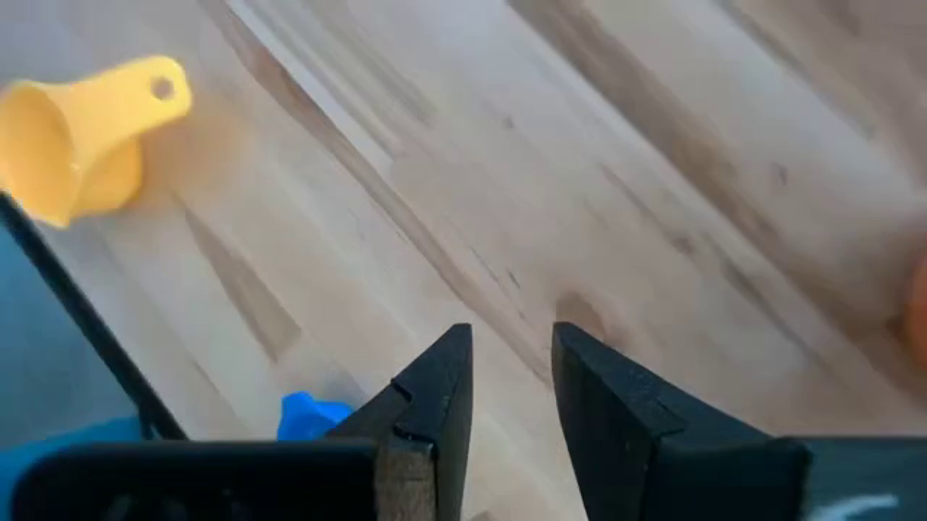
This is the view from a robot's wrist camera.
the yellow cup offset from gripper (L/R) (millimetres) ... left: 207
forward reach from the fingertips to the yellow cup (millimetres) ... 140
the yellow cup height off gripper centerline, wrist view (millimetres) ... up: 39
